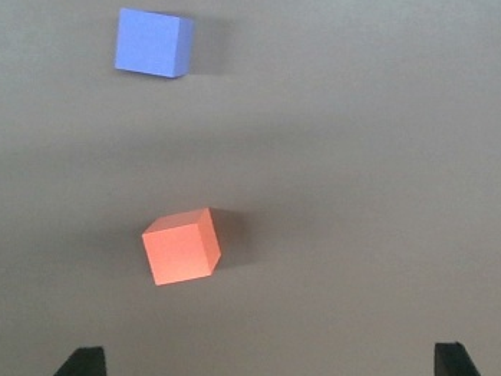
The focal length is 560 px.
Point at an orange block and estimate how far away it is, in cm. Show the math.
Location: (181, 241)
Edges: (148, 255), (216, 238)
Size in pixels = √((216 − 148)² + (255 − 238)²) = 70 px
Real size ≈ 7.7 cm
Depth = focal length × real size / size in pixels = 560 × 7.7 / 70 = 61.6 cm
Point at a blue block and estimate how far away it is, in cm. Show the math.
Location: (152, 40)
Edges: (117, 38), (190, 48)
Size in pixels = √((190 − 117)² + (48 − 38)²) = 74 px
Real size ≈ 7.6 cm
Depth = focal length × real size / size in pixels = 560 × 7.6 / 74 = 57.5 cm
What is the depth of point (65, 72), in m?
0.635
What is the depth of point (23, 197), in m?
0.669
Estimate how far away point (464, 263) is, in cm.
66.6
